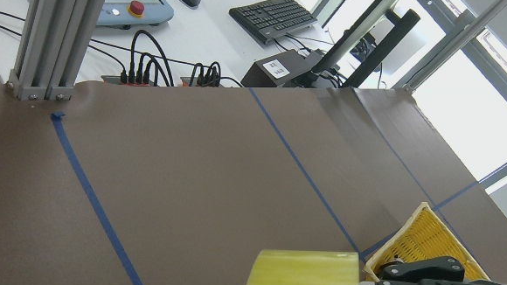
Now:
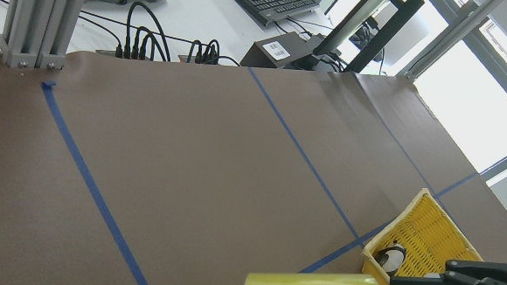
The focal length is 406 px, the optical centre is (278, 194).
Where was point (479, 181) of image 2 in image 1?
[479, 190]
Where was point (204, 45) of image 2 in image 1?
[205, 67]
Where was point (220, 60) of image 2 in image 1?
[222, 81]
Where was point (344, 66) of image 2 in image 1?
[343, 80]
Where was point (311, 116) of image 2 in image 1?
[311, 134]
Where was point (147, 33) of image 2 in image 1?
[150, 58]
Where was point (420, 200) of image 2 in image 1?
[419, 214]
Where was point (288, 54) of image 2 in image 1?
[287, 72]
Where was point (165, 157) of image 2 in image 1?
[170, 181]
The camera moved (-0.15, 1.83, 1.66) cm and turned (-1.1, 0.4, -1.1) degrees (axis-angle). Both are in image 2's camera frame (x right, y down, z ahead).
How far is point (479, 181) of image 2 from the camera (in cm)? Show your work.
Same point in image 1: (479, 190)
Lens distortion: small
Corrected for the turn = (479, 190) rotated by (1.1, -0.4, 1.1) degrees = (476, 186)
Disparity in y = 186 - 181 = 5 px, too small to triangulate
Depth by eye ≈ 126.9 cm
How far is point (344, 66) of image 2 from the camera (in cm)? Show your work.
Same point in image 1: (343, 80)
Lens distortion: small
Corrected for the turn = (343, 80) rotated by (1.1, -0.4, 1.1) degrees = (343, 73)
Disparity in y = 73 - 66 = 7 px, too small to triangulate
Depth by eye ≈ 117.5 cm
